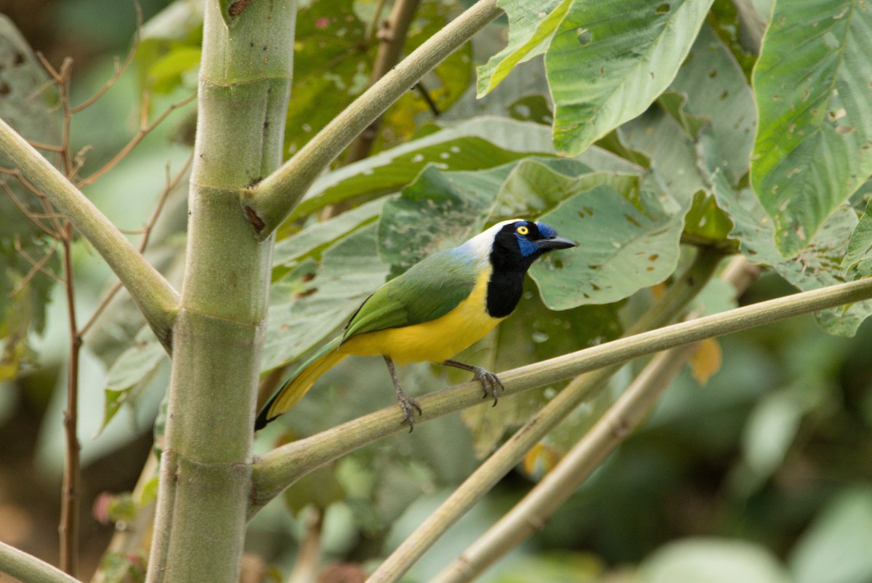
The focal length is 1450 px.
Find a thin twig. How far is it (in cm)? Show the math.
Location: (144, 238)
Endpoints: (83, 336), (191, 155)
Span in the image = √((191 − 83)² + (336 − 155)²) = 211 px
True span ≈ 18.4 cm
Depth = focal length × true span ÷ span in the image = 1450 × 18.4 ÷ 211 = 126.4 cm
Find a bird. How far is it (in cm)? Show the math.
Location: (432, 311)
Endpoints: (254, 426), (555, 235)
Span in the image = √((555 − 254)² + (426 − 235)²) = 356 px
True span ≈ 29.7 cm
Depth = focal length × true span ÷ span in the image = 1450 × 29.7 ÷ 356 = 121.0 cm
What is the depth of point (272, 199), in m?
0.902
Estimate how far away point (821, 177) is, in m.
0.843
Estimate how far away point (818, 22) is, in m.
0.842
